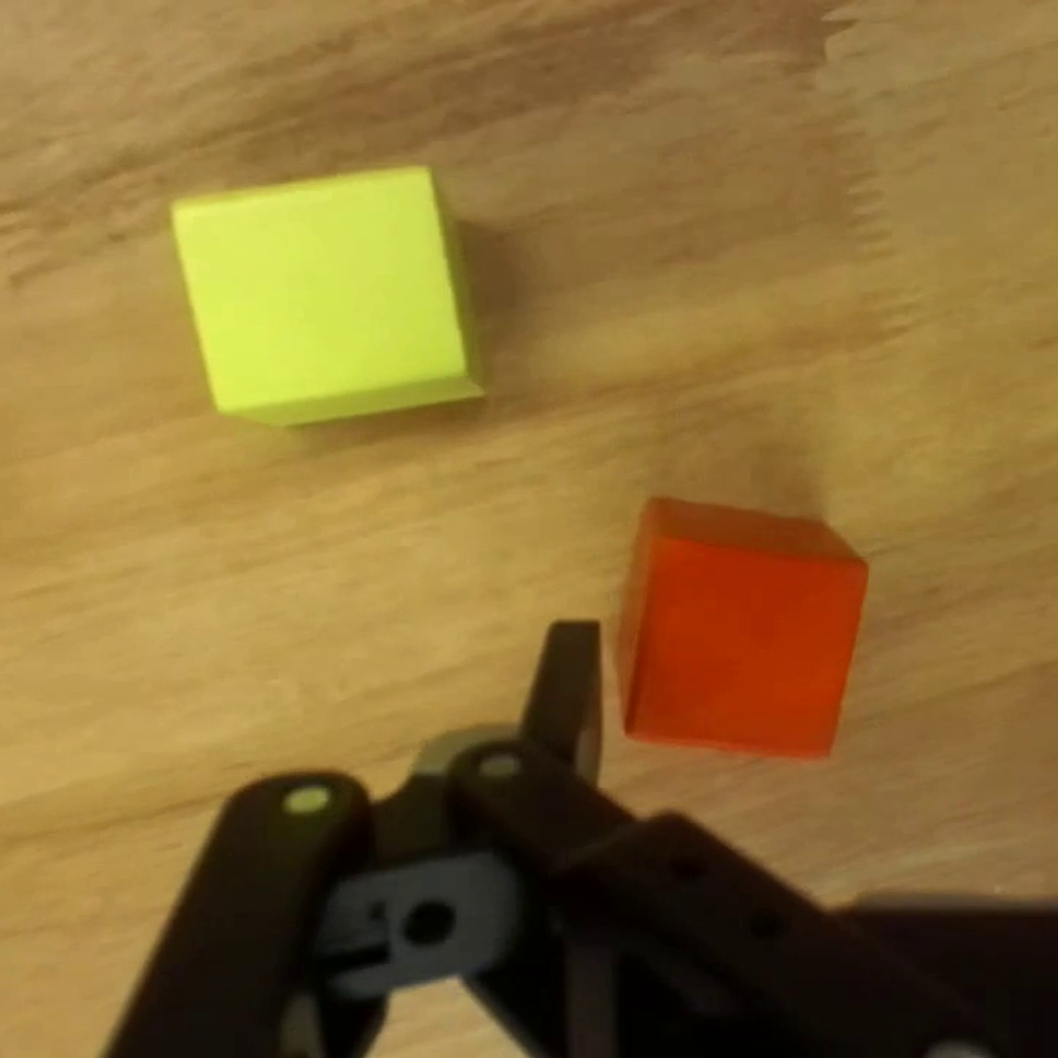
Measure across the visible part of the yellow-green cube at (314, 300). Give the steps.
Real span: about 3.5 cm
Opposite edges: (194, 320), (460, 276)
Span in the image = sqrt((460 - 194)^2 + (320 - 276)^2) = 270 px
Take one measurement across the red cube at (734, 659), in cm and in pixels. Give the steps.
Real span: about 3.9 cm
Opposite edges: (721, 749), (757, 511)
Span in the image = sqrt((757 - 721)^2 + (749 - 511)^2) = 241 px
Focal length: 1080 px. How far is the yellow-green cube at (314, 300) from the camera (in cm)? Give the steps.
Depth = focal length * real span / span in the image = 1080 * 3.5 / 270 = 14.0 cm
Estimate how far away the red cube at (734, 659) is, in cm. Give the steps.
Depth = focal length * real span / span in the image = 1080 * 3.9 / 241 = 17.5 cm
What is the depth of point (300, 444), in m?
0.175
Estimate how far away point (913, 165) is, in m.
0.176
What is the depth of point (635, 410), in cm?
18.0
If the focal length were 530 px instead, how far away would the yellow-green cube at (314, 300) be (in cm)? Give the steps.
Depth = focal length * real span / span in the image = 530 * 3.5 / 270 = 6.9 cm
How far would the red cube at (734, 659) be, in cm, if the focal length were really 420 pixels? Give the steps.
Depth = focal length * real span / span in the image = 420 * 3.9 / 241 = 6.8 cm
